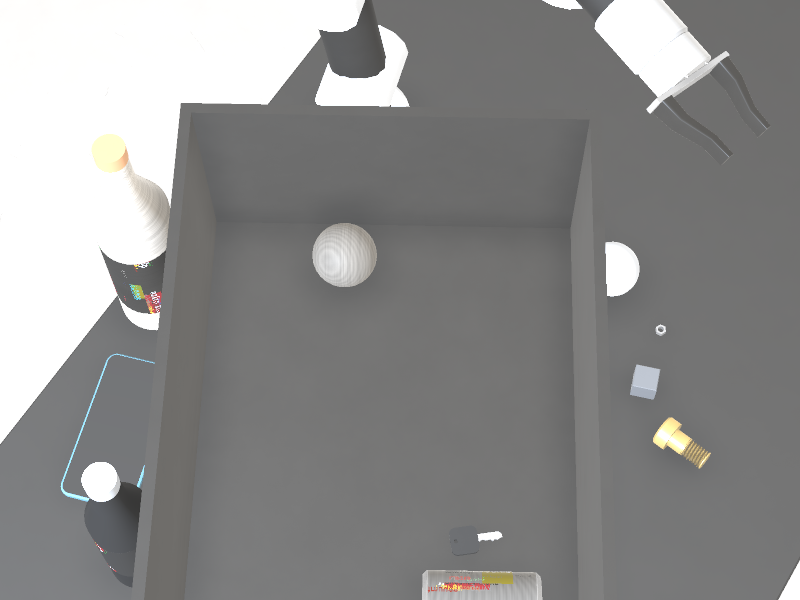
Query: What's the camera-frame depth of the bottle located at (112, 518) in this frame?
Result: It's about 1.42 meters away.
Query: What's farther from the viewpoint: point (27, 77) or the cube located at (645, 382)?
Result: Point (27, 77) is further.
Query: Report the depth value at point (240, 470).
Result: Its depth is about 1.62 meters.
